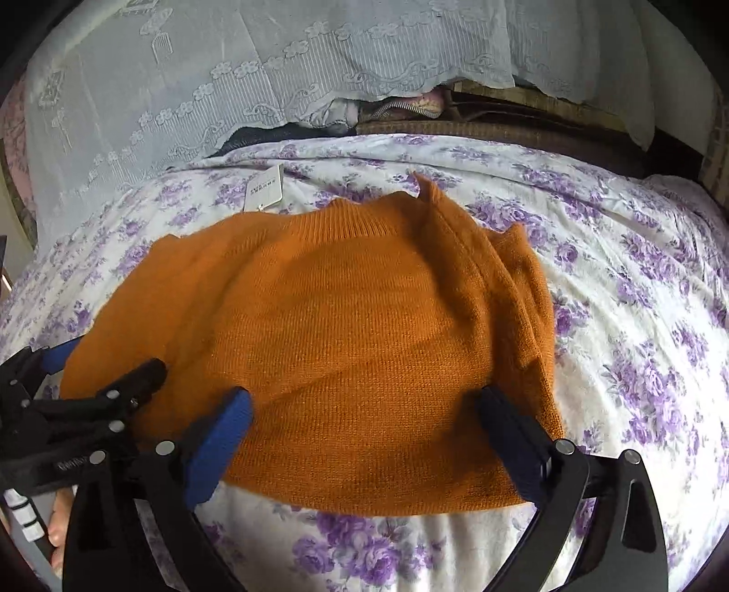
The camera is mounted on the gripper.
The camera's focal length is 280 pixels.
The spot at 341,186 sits 26cm from the camera.
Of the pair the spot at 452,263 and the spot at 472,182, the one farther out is the spot at 472,182.
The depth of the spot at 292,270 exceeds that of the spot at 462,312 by 3cm.
